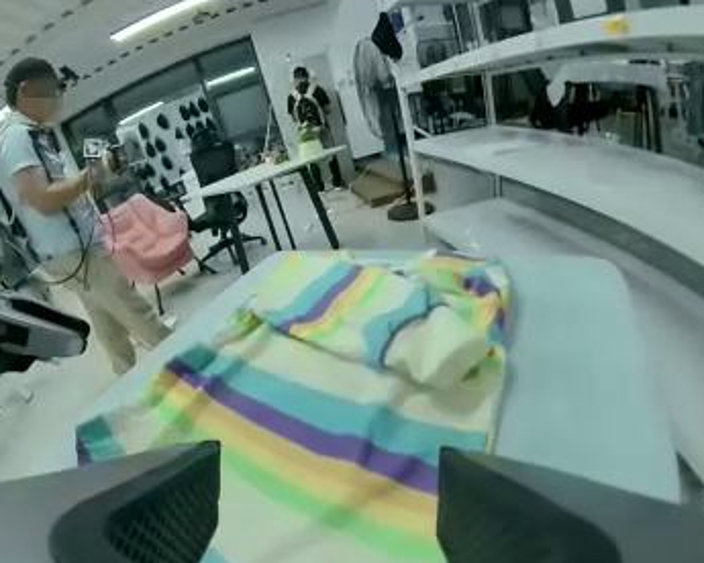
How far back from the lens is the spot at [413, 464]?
Close to 205mm.
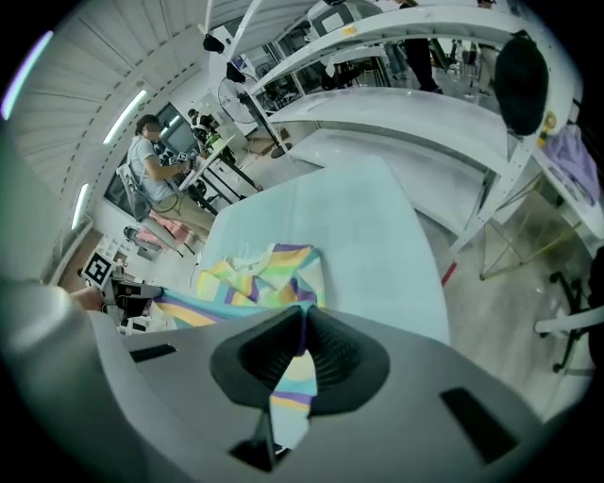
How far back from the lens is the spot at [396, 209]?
Close to 230mm.
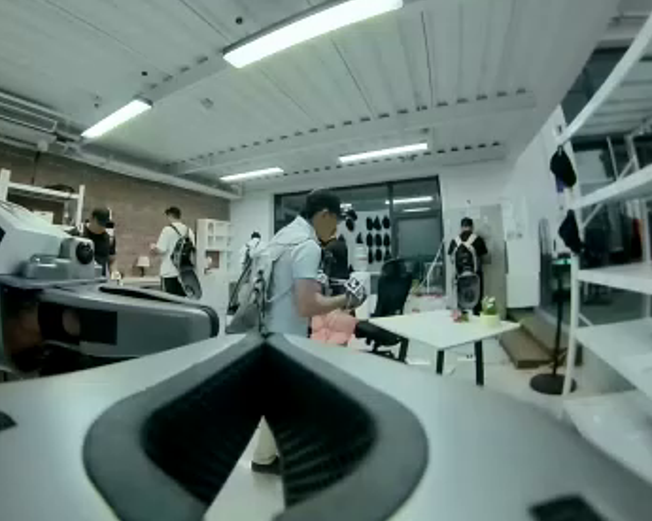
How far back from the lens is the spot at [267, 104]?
Close to 2768mm.
